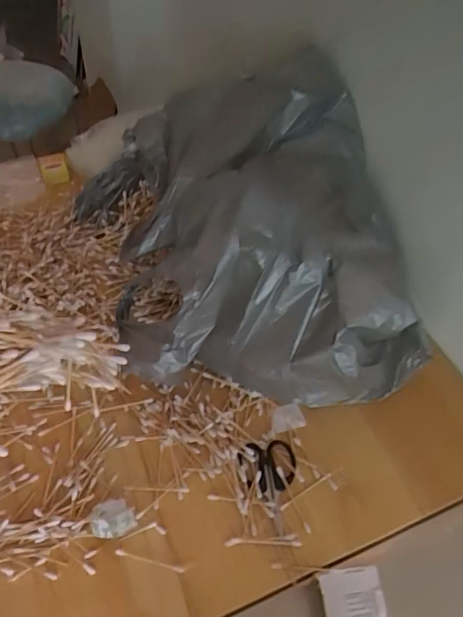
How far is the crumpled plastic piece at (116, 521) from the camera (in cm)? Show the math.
Edges: (89, 520), (136, 520)
True span across the view ≈ 4.8 cm
Span in pixels = 136 − 89 = 47 px
Focal length ≈ 490 px
Depth = focal length × true span / span in pixels = 490 × 4.8 / 47 = 50.0 cm
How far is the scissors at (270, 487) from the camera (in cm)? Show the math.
Edges: (248, 442), (281, 536)
True span across the view ≈ 10.7 cm
Span in pixels = √((281 − 248)² + (536 − 442)²) = 100 px
Depth = focal length × true span / span in pixels = 490 × 10.7 / 100 = 52.4 cm
